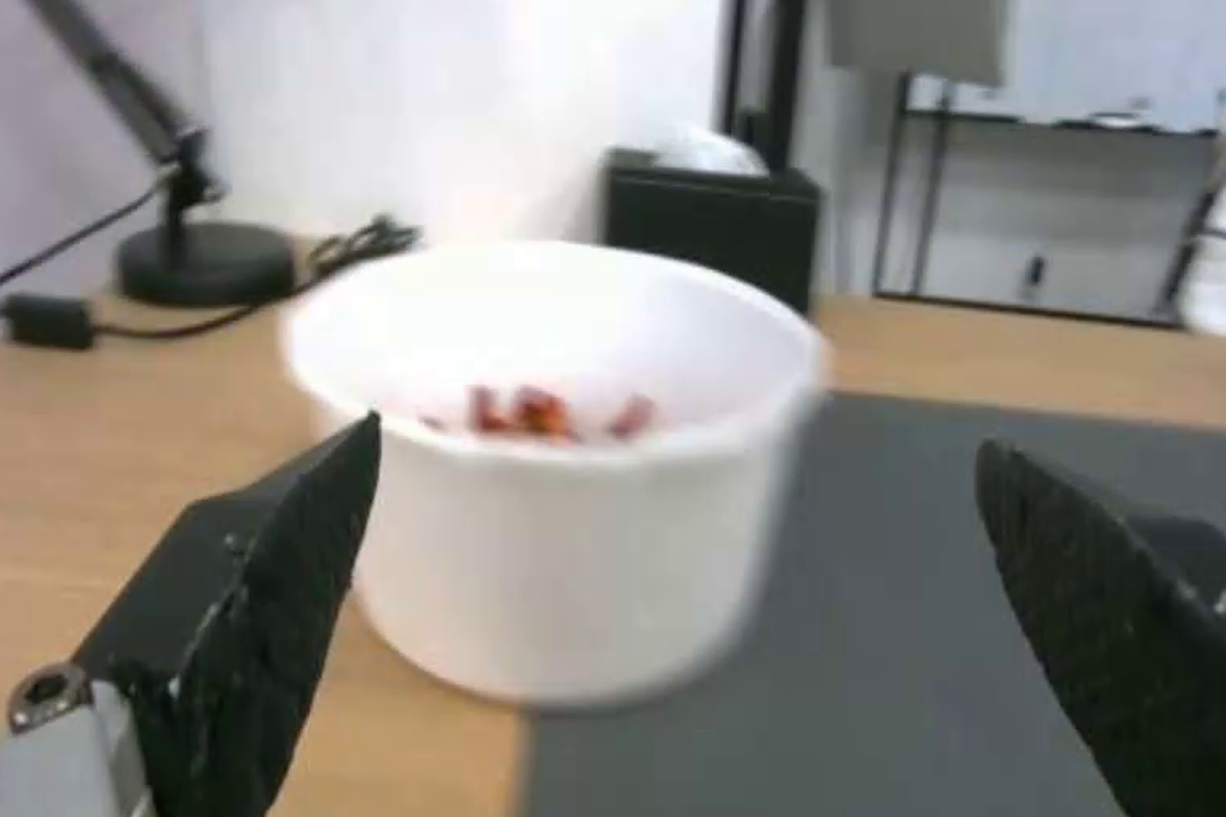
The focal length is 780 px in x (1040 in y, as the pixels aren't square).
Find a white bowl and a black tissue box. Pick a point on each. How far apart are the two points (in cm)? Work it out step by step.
White bowl: pixel (545, 575), depth ≈ 28.4 cm
Black tissue box: pixel (746, 227), depth ≈ 69.2 cm
Gap in the image plane ≈ 23.5 cm
Depth gap = 69.2 − 28.4 = 40.8 cm
Distance = √(gap in the image plane² + depth gap²) = √(23.5² + 40.8²) = 47.1 cm
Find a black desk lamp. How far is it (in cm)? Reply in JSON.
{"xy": [182, 264], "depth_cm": 64.3}
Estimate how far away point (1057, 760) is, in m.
0.306
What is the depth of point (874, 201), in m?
3.041
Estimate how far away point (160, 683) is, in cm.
7.5
